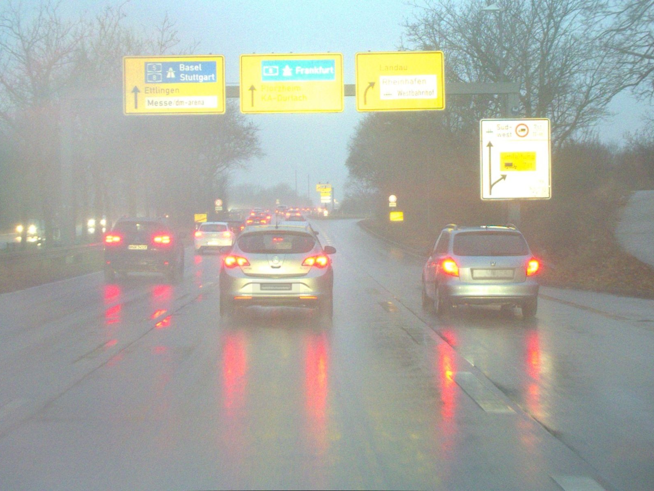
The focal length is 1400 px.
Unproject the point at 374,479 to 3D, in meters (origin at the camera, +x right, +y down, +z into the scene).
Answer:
(1.59, 7.82, 47.17)

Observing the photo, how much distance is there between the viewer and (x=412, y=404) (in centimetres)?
4772

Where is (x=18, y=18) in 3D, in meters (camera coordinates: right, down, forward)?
(-10.25, -7.48, 46.26)

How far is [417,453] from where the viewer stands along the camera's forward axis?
47.6 meters

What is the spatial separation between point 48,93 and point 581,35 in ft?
72.9

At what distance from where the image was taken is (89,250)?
155 feet

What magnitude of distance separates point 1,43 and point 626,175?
69.9ft

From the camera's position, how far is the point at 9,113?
4643 cm

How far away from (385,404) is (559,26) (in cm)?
1389

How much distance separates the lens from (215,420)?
1868 inches

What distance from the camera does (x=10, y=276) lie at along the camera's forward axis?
37091 mm

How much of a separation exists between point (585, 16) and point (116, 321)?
18730mm

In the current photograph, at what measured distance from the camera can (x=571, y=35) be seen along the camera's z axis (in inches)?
1852

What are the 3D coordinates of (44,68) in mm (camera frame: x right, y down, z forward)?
(-9419, -5856, 46534)

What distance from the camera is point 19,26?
4624cm

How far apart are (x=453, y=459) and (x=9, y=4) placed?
21.1 m

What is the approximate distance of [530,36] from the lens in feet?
155

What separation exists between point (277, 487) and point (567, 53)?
57.2ft
